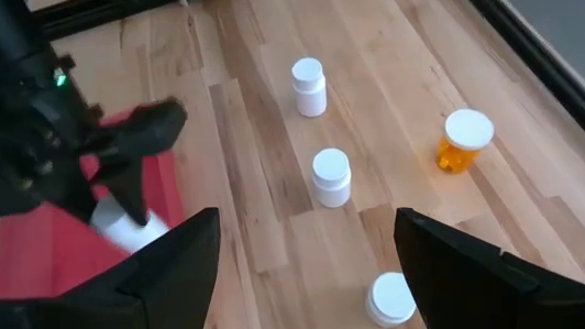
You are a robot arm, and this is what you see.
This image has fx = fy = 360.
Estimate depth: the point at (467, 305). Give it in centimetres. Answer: 7.5 centimeters
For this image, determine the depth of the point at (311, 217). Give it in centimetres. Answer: 40.4 centimeters
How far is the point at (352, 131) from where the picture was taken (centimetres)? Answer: 45.1 centimeters
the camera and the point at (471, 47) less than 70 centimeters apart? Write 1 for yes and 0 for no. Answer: 1
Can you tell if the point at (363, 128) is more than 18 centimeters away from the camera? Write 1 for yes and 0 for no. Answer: 1
